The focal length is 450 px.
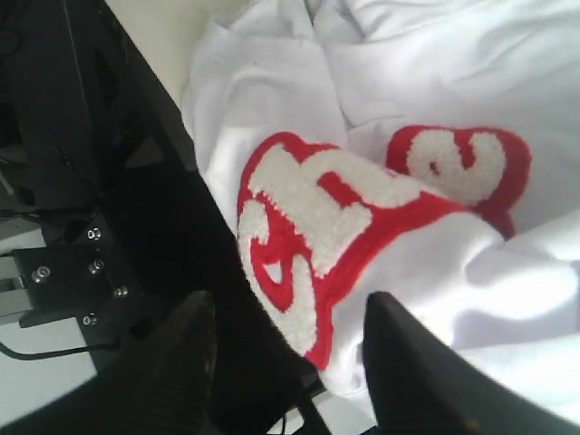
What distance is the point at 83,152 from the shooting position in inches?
18.69

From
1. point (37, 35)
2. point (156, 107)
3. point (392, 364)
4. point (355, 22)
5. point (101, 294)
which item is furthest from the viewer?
point (156, 107)

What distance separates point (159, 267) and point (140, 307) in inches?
1.50

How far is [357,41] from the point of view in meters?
0.271

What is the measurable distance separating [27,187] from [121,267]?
25.7 cm

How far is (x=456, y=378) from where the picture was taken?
0.077m

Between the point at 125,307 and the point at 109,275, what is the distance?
0.028m

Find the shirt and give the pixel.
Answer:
(407, 91)

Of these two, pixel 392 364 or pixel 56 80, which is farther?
pixel 56 80

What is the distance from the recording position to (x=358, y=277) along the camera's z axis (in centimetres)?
16.2

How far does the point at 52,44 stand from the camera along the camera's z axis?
417mm

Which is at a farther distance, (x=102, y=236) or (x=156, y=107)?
(x=156, y=107)

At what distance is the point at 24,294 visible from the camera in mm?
293

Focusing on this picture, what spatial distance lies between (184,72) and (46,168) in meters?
0.247

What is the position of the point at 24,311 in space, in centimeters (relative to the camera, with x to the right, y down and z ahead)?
(-16.9, 7.1, 28.9)

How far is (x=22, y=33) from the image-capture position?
1.380 feet

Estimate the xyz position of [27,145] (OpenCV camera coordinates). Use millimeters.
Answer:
(-282, -60, 488)

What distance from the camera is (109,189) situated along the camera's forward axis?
51.2 centimetres
